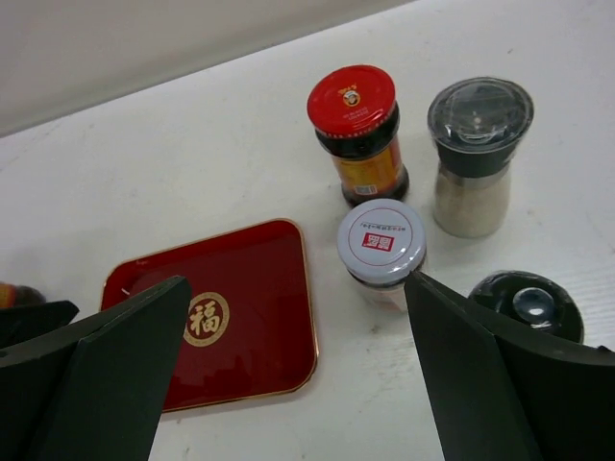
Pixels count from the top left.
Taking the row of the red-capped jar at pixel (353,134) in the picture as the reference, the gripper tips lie below it.
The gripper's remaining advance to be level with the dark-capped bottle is 14 mm.
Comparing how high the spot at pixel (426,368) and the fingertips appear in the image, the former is lower.
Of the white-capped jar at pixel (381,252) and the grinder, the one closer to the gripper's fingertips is the white-capped jar.
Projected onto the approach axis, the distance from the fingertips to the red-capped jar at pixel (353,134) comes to 143 mm.
